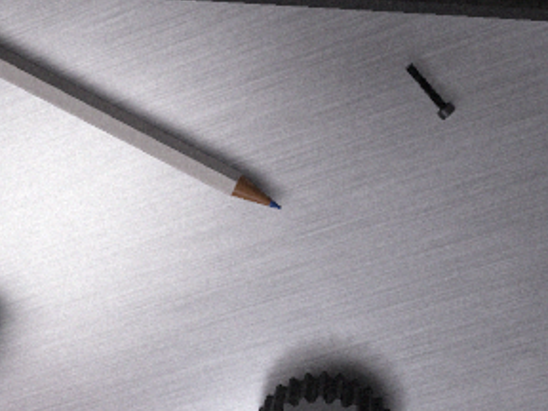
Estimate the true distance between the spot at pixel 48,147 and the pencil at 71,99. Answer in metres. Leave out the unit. 0.023
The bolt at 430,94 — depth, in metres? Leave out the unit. 0.235
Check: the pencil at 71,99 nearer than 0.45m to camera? Yes.
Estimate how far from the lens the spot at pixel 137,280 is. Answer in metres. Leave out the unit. 0.272
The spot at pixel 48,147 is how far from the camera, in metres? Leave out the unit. 0.263
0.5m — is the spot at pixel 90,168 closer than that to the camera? Yes.
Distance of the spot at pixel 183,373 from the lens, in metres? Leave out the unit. 0.281
